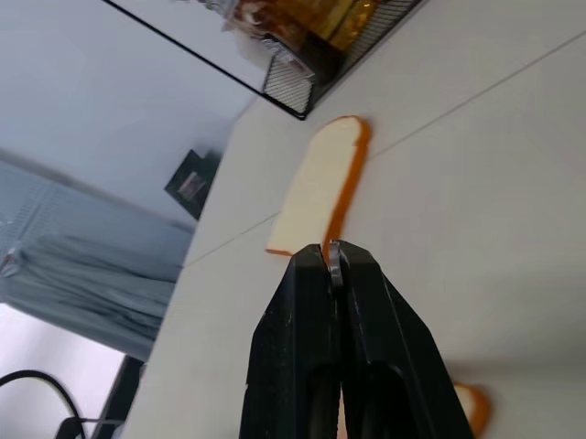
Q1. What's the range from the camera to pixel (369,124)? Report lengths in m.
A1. Around 0.314 metres

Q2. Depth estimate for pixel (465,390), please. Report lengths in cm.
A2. Around 14.0 centimetres

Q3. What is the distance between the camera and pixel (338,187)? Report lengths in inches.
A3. Around 11.4 inches

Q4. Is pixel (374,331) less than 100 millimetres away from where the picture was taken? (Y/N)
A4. Y

